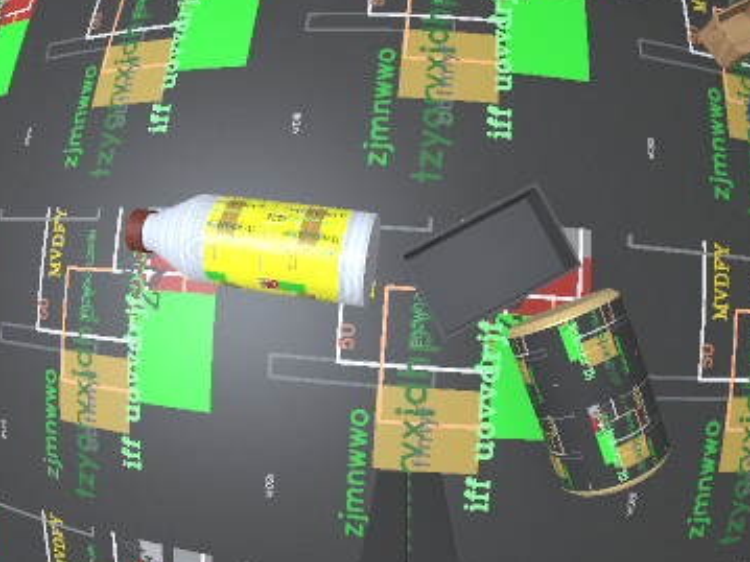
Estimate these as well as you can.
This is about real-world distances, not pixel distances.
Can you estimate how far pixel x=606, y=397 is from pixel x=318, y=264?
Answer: 0.178 meters
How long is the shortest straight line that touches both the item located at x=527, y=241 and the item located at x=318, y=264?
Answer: 0.016 meters
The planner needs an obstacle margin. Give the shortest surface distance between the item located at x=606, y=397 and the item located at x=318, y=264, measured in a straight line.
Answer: 0.088 meters
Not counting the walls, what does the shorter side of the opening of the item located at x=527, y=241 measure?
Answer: 0.055 meters
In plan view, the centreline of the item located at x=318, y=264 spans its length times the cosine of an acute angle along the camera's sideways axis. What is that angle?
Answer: 8 degrees
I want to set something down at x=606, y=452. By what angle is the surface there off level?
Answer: 17 degrees
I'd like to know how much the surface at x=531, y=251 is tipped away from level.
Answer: 0 degrees
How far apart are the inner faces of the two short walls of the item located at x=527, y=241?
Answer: 0.093 meters
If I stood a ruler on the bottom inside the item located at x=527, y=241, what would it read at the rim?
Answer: 0.032 meters
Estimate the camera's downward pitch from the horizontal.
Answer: 83 degrees
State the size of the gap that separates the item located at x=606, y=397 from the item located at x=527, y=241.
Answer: 0.012 meters
